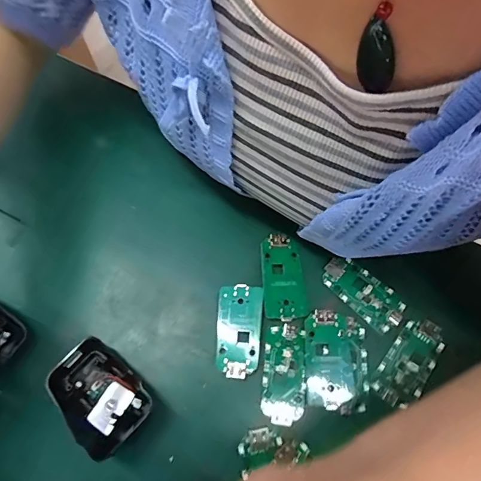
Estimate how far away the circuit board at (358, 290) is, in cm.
29.6
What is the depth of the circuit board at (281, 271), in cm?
29.5
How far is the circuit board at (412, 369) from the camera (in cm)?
27.9
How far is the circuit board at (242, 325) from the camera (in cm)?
28.2
